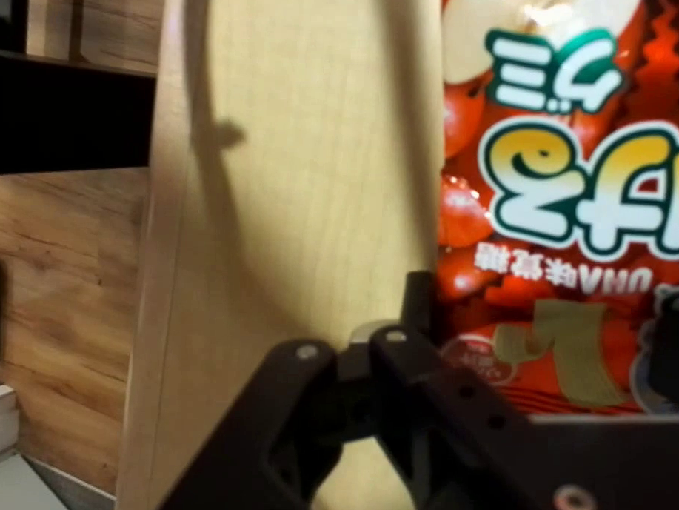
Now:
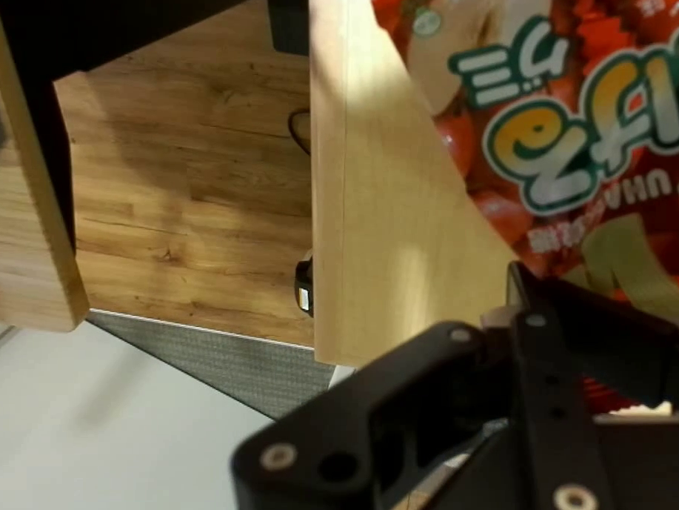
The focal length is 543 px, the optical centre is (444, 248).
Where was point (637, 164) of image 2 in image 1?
moved
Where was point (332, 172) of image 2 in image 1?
[153, 337]
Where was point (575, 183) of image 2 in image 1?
moved
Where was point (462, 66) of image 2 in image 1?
moved
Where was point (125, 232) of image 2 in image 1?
[118, 387]
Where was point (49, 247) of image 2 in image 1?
out of view
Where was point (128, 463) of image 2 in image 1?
out of view
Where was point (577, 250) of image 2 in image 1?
moved
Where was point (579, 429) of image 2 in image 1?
on the gripper
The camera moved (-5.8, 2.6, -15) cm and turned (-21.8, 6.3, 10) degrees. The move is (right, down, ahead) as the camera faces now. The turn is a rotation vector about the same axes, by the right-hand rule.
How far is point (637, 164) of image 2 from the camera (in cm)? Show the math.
In image 1: it moved, so can't triangulate
Depth: about 12.5 cm
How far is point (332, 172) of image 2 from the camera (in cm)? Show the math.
In image 1: (153, 337)
Lens distortion: small
Corrected for the turn = (153, 337) rotated by (21.8, -6.3, -10) degrees = (77, 186)
Parallax in x = 77 - 332 = -255 px
Pixels from centre = 77 - 444 = -367 px
Depth = (focal length * move right - pixels from centre * move ahead) / parallax = (543 * (-5.8) - (-367) * (-15)) / (-255) = (-3149.4 - 5505) / (-255) = -8654.4 / (-255) = 33.9 cm
